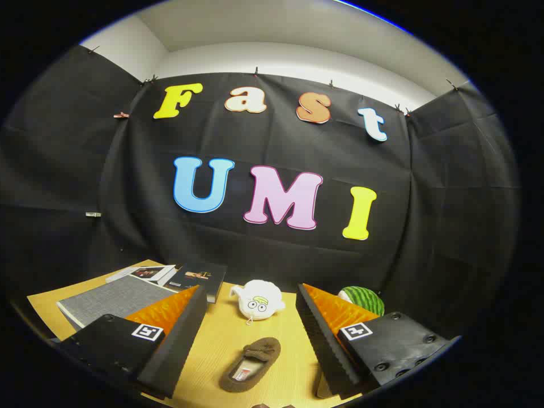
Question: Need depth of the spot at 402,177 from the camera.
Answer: 0.932 m

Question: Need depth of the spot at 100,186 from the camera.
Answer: 0.834 m

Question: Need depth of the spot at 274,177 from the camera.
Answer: 0.911 m

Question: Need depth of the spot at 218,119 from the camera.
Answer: 0.912 m

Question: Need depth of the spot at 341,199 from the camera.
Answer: 0.918 m

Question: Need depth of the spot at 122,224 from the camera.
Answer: 0.848 m

